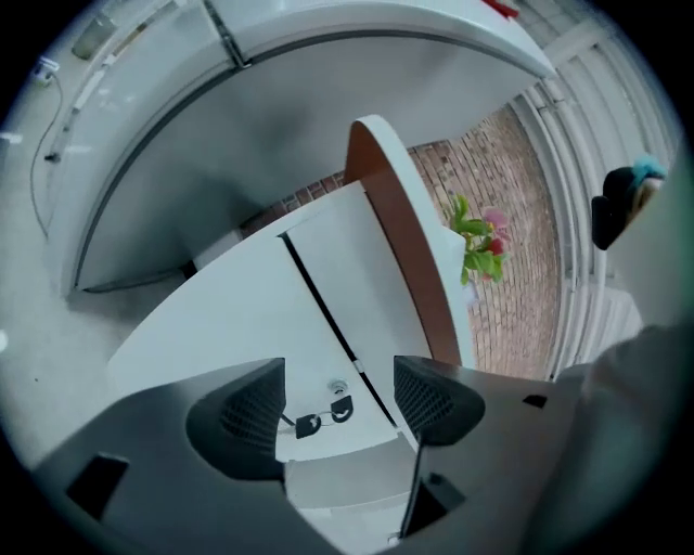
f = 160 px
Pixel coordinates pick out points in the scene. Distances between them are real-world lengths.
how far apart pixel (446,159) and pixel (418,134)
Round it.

12in

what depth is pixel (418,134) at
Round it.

19in

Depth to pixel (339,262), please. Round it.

5in

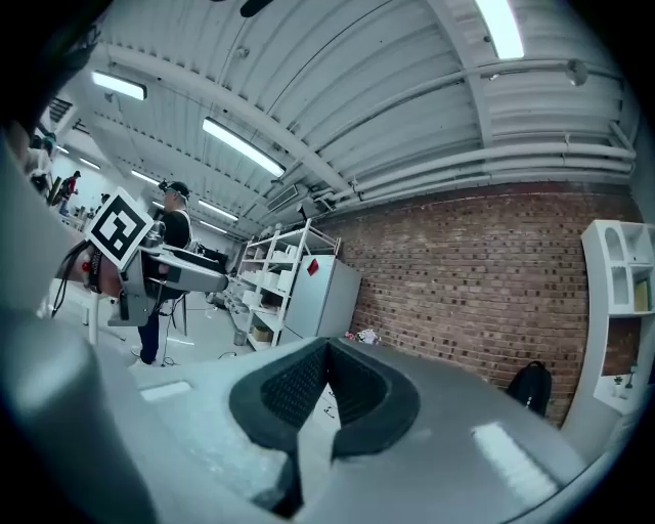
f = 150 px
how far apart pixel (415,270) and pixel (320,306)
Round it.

40in

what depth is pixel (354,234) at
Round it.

89in

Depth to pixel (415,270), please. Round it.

59in

